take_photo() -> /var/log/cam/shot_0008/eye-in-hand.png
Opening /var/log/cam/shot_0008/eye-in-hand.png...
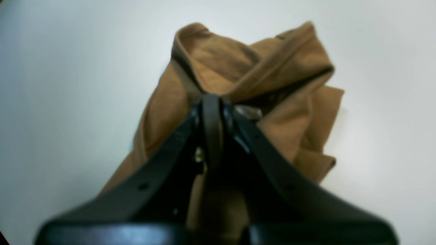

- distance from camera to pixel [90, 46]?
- 23.6 centimeters
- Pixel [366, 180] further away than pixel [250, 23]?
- no
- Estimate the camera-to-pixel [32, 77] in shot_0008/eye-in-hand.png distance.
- 23.4 centimeters
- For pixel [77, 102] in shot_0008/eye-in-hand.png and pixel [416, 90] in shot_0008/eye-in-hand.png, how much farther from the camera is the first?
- 5.7 centimeters
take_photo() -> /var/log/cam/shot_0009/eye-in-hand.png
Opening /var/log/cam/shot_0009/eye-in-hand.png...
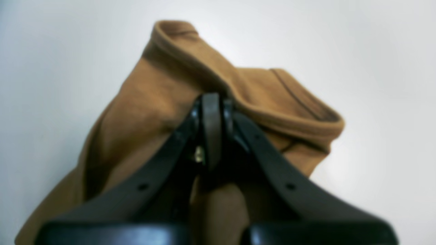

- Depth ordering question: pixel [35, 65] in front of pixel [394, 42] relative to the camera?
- no
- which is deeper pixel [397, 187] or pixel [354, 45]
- pixel [354, 45]
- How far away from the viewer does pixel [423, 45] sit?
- 15.4 centimeters
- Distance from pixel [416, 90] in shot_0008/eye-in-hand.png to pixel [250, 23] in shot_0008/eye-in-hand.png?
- 16.2 centimeters
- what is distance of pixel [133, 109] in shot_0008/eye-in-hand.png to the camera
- 19.3 centimeters
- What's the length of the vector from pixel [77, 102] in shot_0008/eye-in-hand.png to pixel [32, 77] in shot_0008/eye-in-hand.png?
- 8.9 centimeters
